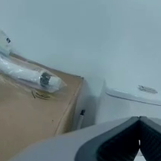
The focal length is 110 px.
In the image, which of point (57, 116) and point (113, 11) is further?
point (113, 11)

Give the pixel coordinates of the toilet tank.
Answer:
(141, 98)

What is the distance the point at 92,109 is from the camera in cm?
65.9

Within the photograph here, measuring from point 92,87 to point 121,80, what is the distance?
0.161m

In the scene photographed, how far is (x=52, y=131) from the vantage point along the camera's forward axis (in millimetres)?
271

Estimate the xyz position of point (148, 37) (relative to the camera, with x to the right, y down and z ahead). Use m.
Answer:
(0.340, -0.227, 0.482)

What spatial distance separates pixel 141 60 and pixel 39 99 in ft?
1.610

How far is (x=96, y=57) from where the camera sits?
0.566 m

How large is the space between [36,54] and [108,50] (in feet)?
1.218

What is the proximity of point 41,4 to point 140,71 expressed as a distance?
24.92 inches

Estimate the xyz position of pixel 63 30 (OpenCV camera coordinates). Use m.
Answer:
(-0.095, -0.237, 0.558)

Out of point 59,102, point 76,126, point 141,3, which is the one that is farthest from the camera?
point 76,126

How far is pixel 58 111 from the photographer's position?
13.57 inches

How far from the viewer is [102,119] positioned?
42.9 cm

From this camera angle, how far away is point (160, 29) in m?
0.452

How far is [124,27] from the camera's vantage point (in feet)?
1.617

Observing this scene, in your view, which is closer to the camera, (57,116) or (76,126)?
(57,116)

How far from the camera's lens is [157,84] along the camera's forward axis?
55.0cm
